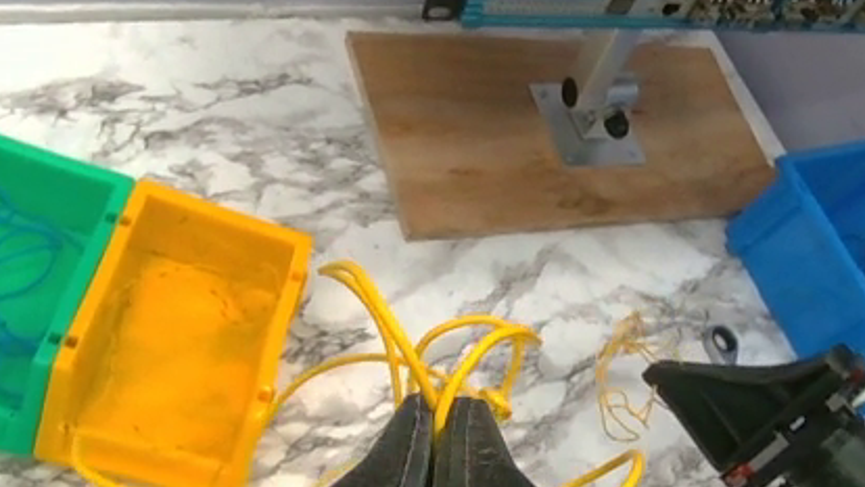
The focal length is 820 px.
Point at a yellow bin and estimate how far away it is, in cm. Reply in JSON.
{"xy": [159, 391], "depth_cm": 55.1}
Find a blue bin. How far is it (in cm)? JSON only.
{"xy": [805, 239], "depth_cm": 74.2}
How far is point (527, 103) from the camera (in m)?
0.80
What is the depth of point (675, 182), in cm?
82.2
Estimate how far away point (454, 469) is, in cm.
10.4
